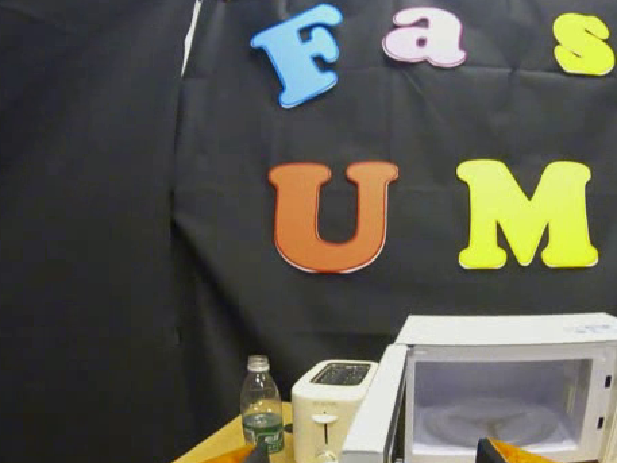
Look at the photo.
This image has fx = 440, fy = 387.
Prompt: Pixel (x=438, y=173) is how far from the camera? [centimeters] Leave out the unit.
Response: 97

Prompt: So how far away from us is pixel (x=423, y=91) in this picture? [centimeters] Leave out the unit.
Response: 101

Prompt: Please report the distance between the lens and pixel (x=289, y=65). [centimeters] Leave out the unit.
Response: 110

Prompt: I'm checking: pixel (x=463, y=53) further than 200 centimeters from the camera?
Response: no

